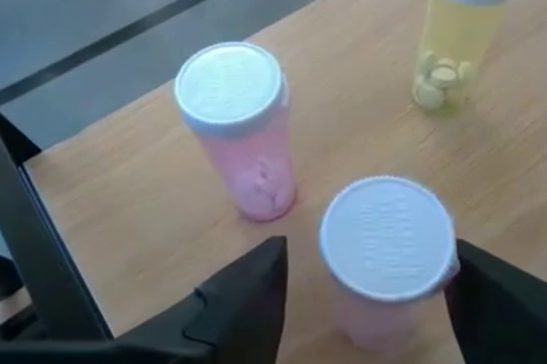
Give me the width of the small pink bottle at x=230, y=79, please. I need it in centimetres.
Approx. 2 centimetres
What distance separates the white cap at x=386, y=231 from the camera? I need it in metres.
Approx. 0.08 metres
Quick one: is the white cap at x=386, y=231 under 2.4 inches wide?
Yep
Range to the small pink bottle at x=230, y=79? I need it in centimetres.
Approx. 10 centimetres
